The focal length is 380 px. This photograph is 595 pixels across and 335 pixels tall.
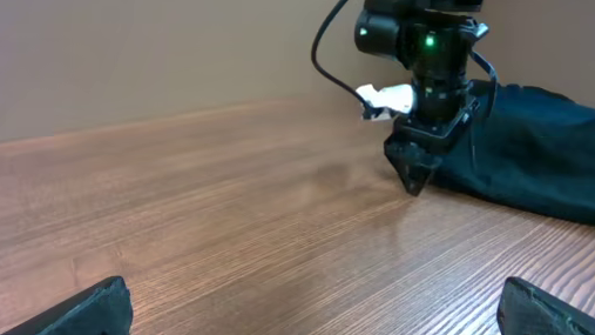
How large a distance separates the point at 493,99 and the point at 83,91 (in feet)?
2.308

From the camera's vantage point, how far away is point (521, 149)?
585 mm

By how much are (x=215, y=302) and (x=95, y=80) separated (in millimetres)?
396

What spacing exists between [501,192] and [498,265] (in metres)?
0.133

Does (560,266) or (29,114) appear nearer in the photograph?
(560,266)

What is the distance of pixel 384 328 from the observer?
1.006ft

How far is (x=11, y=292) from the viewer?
31.4 cm

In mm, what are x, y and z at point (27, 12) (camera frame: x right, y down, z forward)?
(-325, -187, 470)

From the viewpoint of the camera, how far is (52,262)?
1.129 ft

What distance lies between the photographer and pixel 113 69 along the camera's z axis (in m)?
0.557

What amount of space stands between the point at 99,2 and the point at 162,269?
373 millimetres

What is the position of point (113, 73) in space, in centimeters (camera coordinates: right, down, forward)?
(-26.5, -13.6, 56.0)

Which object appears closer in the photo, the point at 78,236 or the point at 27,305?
the point at 27,305

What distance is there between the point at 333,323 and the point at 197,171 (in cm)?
27.4

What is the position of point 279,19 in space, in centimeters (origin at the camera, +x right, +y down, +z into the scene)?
(-3.1, -26.4, 67.7)

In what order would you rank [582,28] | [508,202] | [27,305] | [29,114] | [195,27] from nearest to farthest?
1. [27,305]
2. [508,202]
3. [29,114]
4. [195,27]
5. [582,28]

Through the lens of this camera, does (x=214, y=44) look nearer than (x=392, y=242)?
No

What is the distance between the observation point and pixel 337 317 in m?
0.313

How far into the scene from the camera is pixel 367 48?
43.7 centimetres

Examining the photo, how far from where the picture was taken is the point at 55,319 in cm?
7.3

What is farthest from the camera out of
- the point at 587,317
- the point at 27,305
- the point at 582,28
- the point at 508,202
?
the point at 582,28

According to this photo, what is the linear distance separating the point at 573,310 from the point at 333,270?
298mm

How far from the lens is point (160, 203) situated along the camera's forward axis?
0.430m
